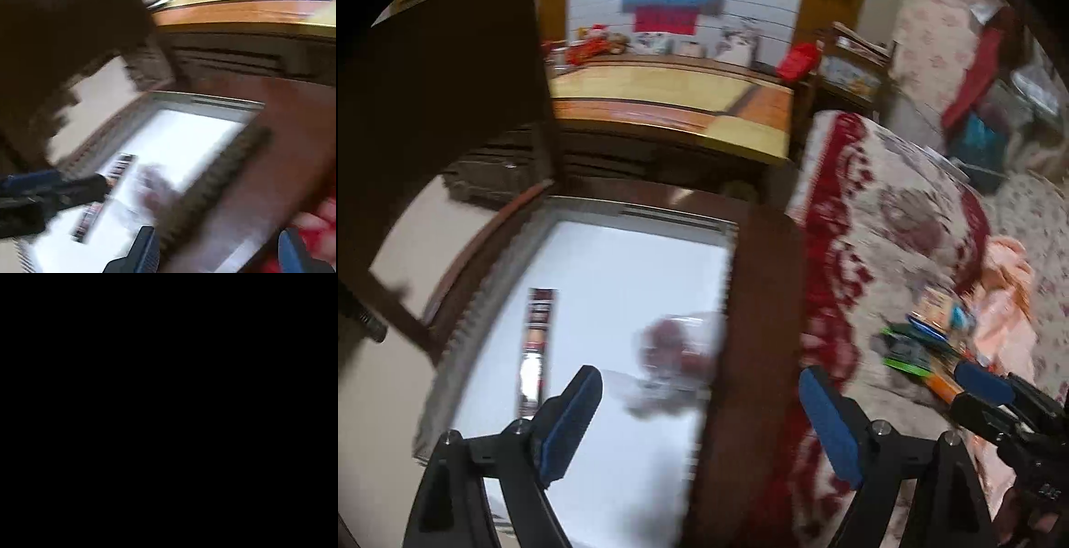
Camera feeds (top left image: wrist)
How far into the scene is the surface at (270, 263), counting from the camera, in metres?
Roughly 0.236 m.

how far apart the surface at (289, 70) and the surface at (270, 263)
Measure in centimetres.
I'd say 54.8 cm.

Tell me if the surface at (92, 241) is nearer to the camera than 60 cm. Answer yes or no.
Yes.

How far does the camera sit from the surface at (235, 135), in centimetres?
That's 31.3 cm.

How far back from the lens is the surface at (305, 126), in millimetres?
Around 316 mm.

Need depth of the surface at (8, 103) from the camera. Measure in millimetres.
About 459 mm.

